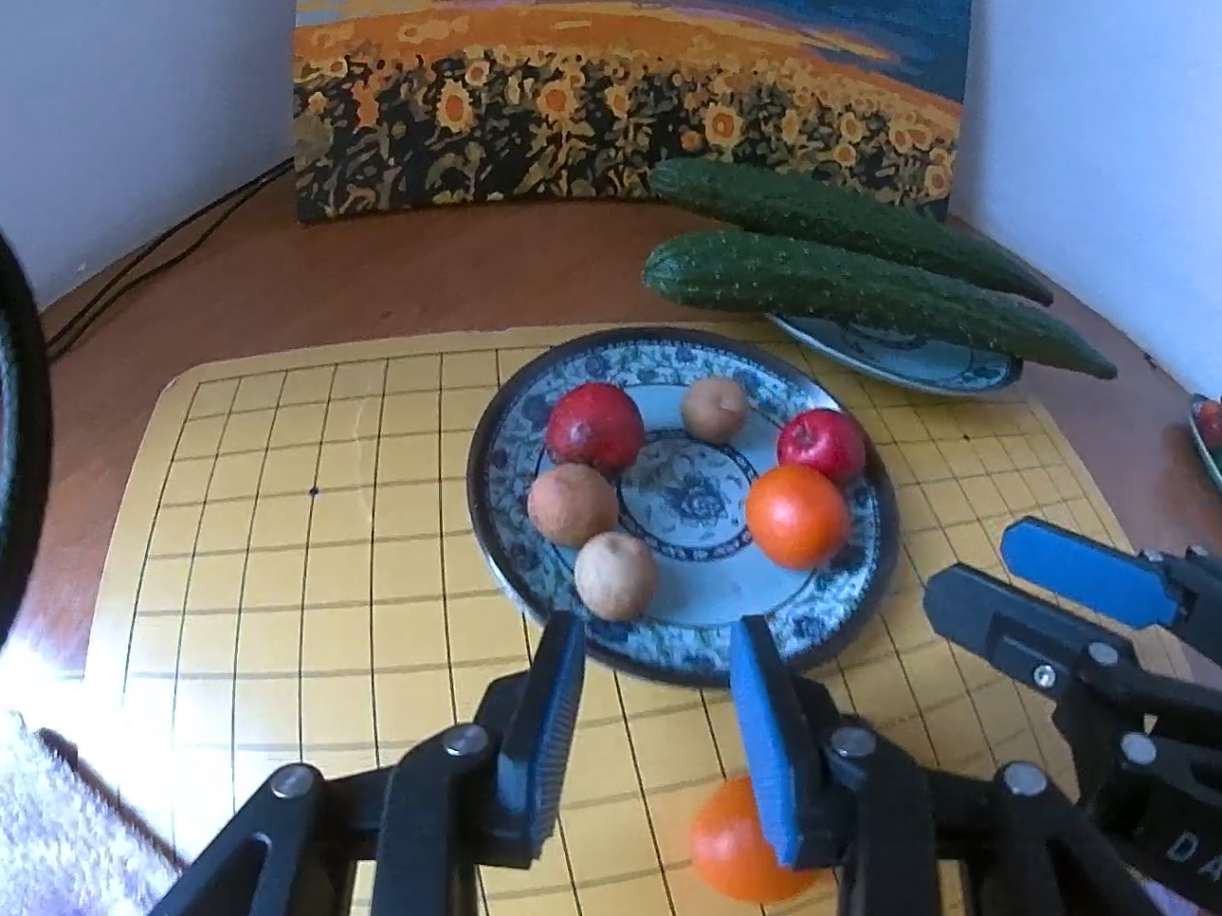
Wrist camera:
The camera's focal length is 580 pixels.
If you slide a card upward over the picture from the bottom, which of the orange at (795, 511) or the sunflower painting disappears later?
the sunflower painting

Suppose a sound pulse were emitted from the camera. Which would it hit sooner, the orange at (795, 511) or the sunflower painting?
the orange

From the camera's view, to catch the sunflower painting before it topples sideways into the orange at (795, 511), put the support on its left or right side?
right

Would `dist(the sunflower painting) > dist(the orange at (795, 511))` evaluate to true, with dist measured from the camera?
yes

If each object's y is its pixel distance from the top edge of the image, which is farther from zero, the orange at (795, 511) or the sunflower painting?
the orange

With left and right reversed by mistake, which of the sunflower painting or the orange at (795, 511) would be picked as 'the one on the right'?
the sunflower painting

